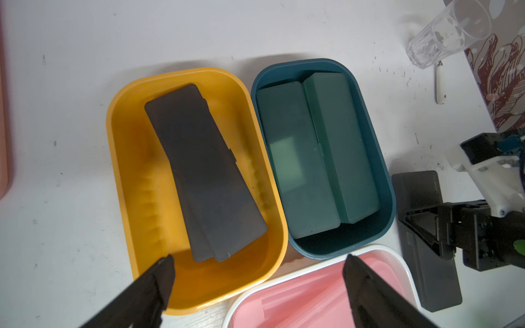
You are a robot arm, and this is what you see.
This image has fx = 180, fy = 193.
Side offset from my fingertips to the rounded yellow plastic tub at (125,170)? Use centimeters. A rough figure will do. 15cm to the left
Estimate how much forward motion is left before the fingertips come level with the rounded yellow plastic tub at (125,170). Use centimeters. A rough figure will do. 11cm
